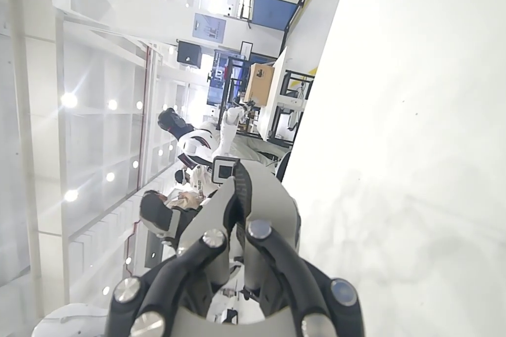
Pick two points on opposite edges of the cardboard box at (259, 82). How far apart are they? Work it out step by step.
Physical size ≈ 26.3 cm
Edge pixels: (255, 102), (263, 64)
Size in the image = √((263 - 255)² + (102 - 64)²) = 39 px
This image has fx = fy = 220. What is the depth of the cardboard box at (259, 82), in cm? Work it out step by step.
Distance from the camera = focal length · physical size / size in the image = 220 · 26.3 / 39 = 148.4 cm
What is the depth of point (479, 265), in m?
0.131
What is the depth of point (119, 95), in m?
3.947
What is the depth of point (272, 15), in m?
4.102
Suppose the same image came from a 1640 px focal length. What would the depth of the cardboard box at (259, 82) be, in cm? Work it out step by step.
Distance from the camera = focal length · physical size / size in the image = 1640 · 26.3 / 39 = 1105.9 cm
